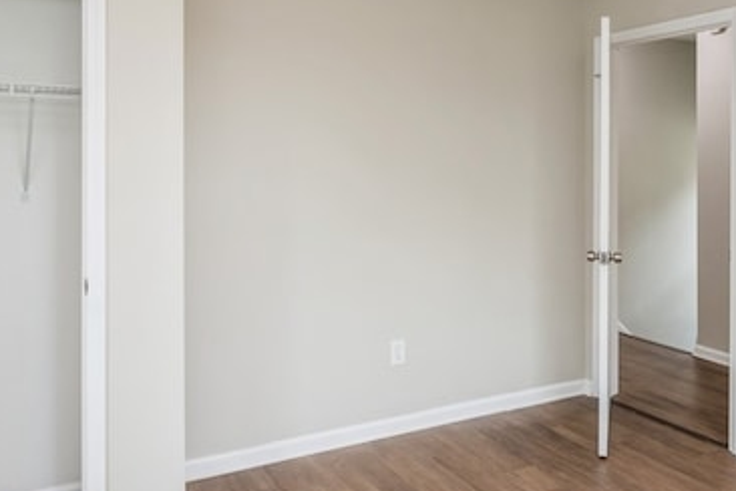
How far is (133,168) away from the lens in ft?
8.12

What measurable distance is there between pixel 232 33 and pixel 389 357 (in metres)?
1.73

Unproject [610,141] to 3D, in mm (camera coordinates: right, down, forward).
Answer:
(1259, -537, 3519)

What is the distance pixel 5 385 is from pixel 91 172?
1.02 m

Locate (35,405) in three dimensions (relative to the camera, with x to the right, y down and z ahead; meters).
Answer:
(-1.29, 0.61, 2.95)

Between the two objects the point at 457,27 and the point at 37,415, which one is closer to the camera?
the point at 37,415

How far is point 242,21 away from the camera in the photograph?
3.08 meters

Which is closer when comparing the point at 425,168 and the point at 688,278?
the point at 425,168

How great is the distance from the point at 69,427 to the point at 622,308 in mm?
4092

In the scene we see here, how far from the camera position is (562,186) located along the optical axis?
13.2 feet

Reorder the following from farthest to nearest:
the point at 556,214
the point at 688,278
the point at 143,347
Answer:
the point at 688,278
the point at 556,214
the point at 143,347

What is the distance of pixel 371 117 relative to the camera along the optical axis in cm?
341

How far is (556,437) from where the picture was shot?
140 inches

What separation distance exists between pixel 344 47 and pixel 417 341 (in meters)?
1.53

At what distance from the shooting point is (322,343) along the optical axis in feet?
11.2

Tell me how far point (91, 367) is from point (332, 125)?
1.48 meters

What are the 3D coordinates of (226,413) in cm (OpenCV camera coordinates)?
(-61, 73, 325)

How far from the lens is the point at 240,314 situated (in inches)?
127

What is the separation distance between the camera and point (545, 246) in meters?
4.03

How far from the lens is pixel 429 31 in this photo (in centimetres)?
352

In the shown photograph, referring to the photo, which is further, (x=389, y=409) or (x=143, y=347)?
(x=389, y=409)

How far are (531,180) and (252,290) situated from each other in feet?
5.60

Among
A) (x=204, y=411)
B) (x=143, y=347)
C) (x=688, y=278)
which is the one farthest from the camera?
(x=688, y=278)
